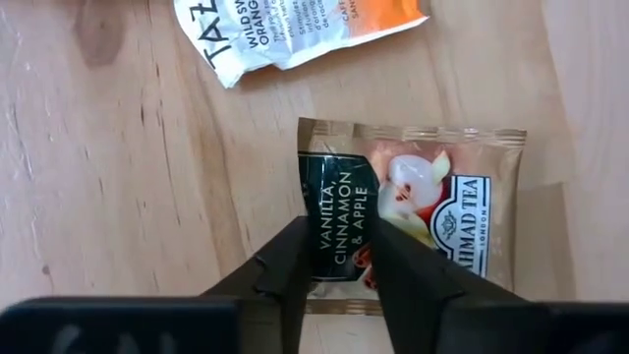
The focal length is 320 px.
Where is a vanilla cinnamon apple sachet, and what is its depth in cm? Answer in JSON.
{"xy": [425, 177], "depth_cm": 7.9}
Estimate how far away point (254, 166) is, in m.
0.073
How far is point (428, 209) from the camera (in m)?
0.080
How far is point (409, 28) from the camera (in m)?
0.075
